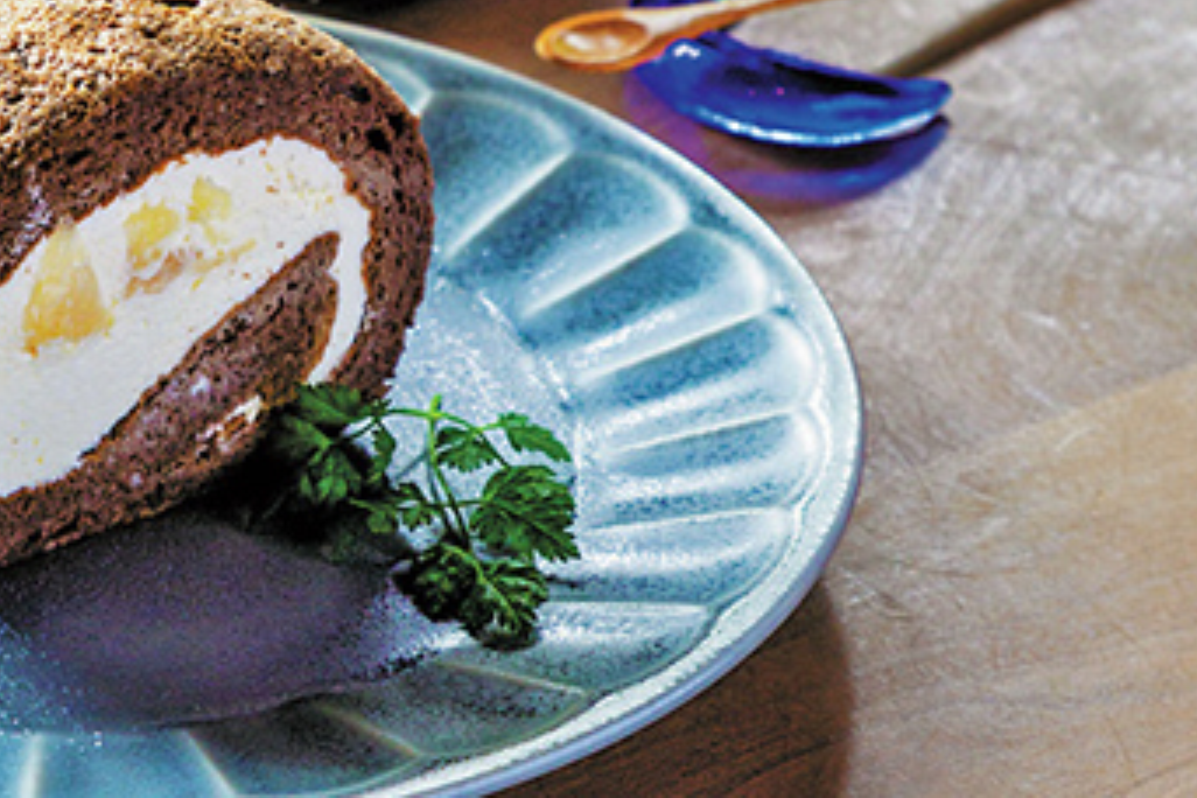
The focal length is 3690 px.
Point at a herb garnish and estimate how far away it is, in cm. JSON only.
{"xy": [428, 519], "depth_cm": 40.1}
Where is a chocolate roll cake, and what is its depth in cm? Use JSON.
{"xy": [54, 246], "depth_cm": 40.2}
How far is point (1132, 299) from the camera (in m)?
0.45
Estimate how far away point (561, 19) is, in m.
0.50
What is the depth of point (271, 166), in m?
0.42
